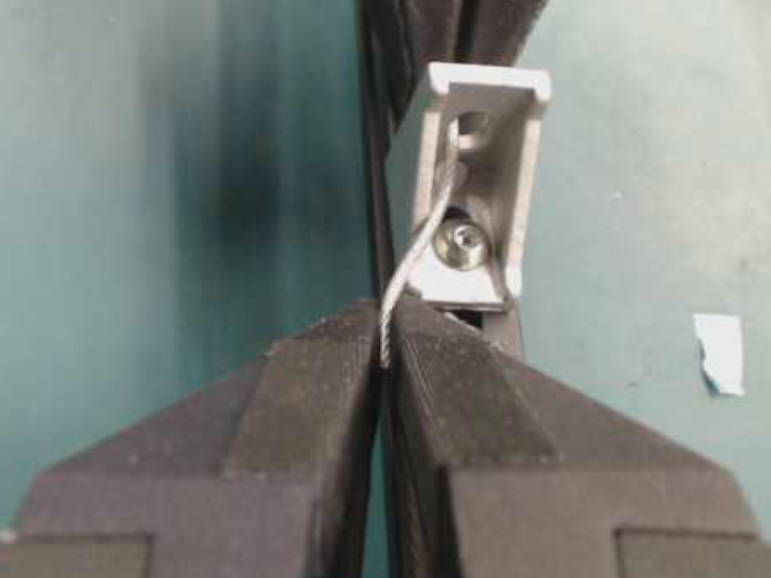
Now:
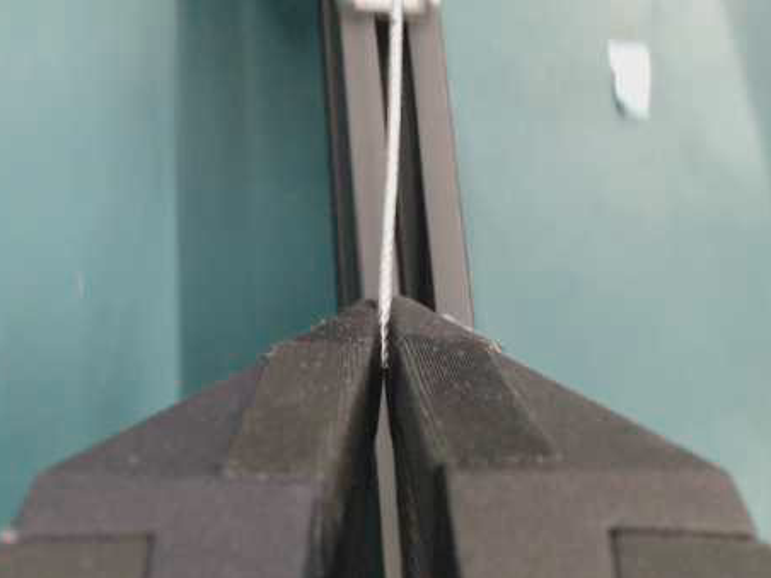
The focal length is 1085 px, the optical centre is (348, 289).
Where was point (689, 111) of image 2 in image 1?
out of view
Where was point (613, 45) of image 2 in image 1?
[699, 318]
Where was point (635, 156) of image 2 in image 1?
[729, 442]
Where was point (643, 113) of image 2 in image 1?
[736, 391]
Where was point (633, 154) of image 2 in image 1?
[727, 440]
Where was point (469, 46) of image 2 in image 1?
[542, 314]
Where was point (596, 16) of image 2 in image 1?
[679, 278]
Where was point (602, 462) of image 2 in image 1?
on the gripper
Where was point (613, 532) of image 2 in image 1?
on the gripper
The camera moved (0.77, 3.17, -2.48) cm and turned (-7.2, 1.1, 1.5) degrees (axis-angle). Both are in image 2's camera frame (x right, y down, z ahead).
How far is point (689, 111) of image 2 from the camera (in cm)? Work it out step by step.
Same point in image 1: out of view, so can't triangulate
Depth by eye ≈ 25.5 cm
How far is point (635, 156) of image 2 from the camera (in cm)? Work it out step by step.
Same point in image 1: (729, 442)
Lens distortion: small
Corrected for the turn = (729, 442) rotated by (7.2, -1.1, -1.5) degrees = (704, 295)
Parallax in y = 295 - 156 = 139 px
Pixels from centre = 295 - 289 = 6 px
Depth = (focal length * move down - pixels from centre * move ahead) / parallax = (1085 * 3.17 - 6 * (-2.48)) / 139 = (3439.45 - (-14.88)) / 139 = 3454.33 / 139 = 24.9 cm
